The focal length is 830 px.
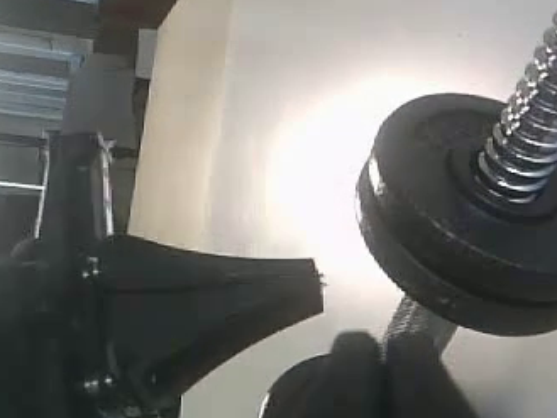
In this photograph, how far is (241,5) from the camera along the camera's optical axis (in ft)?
3.34

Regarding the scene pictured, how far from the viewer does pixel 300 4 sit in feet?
2.47

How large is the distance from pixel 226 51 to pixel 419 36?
2.009 feet

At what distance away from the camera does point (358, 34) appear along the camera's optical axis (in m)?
0.59

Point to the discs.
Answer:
(496, 222)

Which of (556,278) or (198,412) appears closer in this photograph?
(556,278)

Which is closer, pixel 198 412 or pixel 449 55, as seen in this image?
pixel 449 55

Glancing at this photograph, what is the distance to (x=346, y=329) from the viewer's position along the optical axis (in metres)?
0.53

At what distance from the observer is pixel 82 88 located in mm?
2684

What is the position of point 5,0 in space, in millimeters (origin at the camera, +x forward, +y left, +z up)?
(3177, 989, 763)

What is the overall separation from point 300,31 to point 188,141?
0.54 metres

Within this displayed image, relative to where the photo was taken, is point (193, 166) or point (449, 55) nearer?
point (449, 55)

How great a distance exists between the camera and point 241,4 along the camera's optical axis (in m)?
1.02

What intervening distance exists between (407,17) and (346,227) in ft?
0.47

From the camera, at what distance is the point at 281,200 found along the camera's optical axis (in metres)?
0.72

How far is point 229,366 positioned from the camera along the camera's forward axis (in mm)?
816

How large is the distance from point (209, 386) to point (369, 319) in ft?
1.43

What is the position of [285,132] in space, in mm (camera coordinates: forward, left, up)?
(739, -6, 67)
